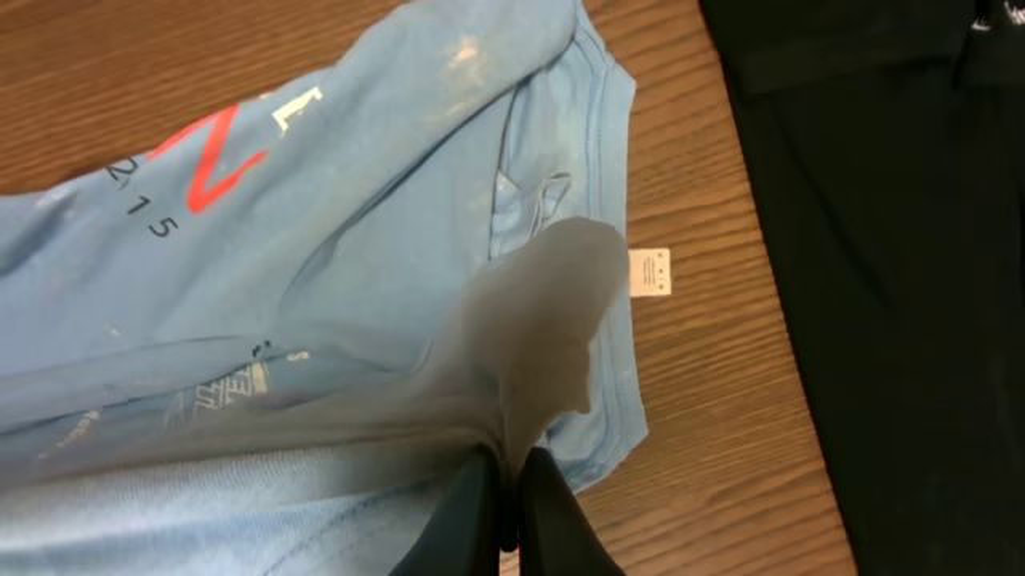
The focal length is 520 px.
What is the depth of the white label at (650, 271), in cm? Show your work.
Real span ≈ 2.5 cm
Opposite edges: (650, 250), (650, 295)
Span in pixels = 295 - 250 = 45 px
Depth = focal length · real span / span in pixels = 520 · 2.5 / 45 = 28.9 cm
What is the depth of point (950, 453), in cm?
28.4
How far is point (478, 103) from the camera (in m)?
0.276
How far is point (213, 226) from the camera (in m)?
0.283
